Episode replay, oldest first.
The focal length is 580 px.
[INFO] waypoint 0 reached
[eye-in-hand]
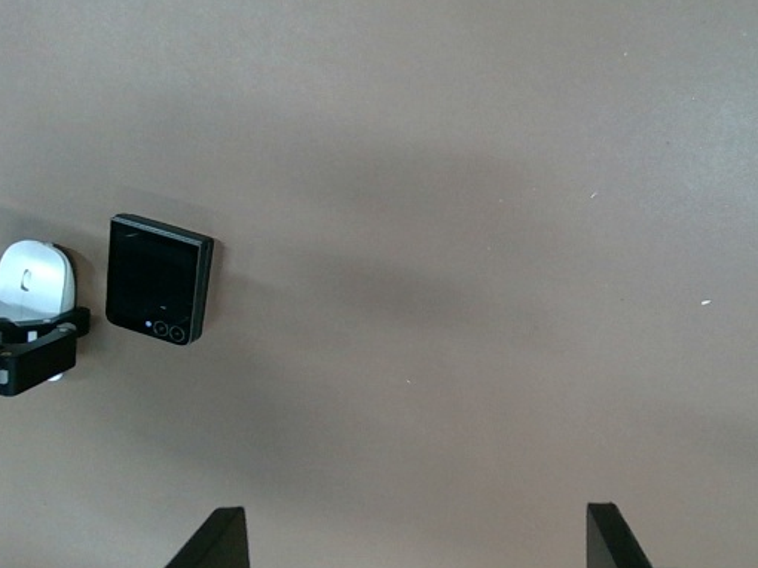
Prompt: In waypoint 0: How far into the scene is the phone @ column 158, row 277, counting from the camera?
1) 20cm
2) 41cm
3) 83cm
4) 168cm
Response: 2) 41cm

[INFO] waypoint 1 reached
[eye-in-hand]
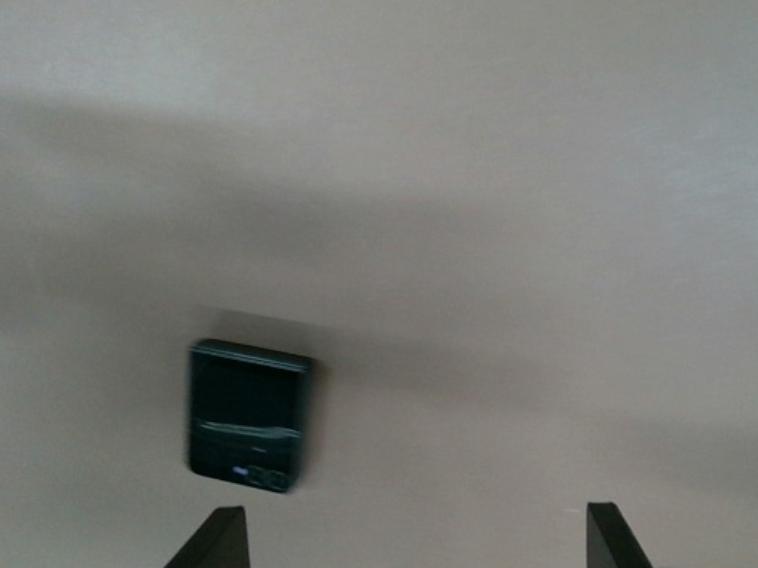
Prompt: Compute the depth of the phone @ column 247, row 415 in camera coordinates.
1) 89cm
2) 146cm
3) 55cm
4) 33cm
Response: 4) 33cm

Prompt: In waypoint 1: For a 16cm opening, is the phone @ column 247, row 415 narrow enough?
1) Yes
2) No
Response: 1) Yes

